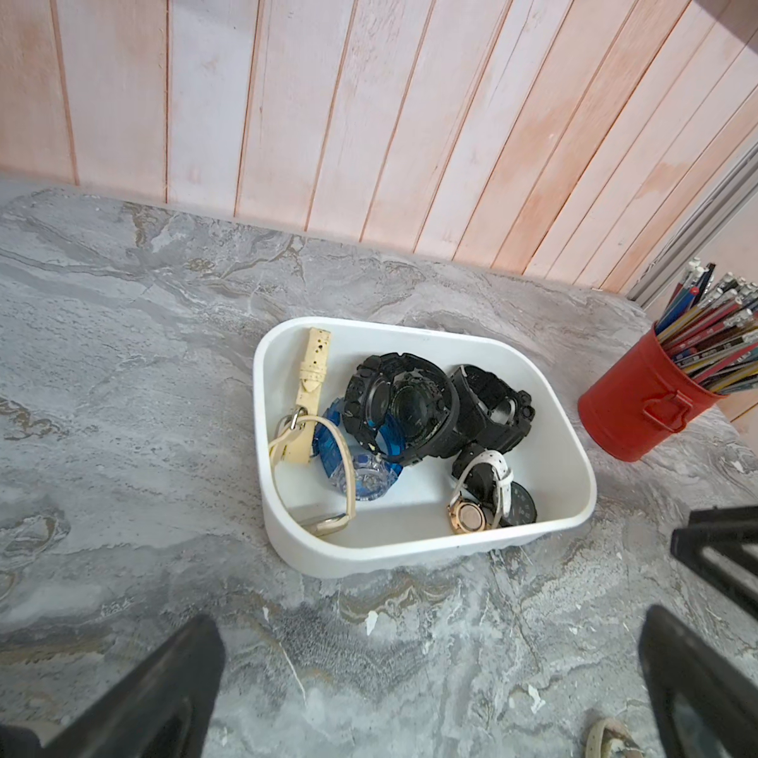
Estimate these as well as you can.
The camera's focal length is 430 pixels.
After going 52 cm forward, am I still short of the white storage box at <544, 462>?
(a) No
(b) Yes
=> (a) No
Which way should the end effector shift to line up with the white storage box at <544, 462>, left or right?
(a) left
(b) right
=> (b) right
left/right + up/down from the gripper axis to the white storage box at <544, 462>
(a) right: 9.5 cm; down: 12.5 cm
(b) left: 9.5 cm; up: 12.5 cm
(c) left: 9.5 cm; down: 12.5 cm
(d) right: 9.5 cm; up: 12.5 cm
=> (a) right: 9.5 cm; down: 12.5 cm
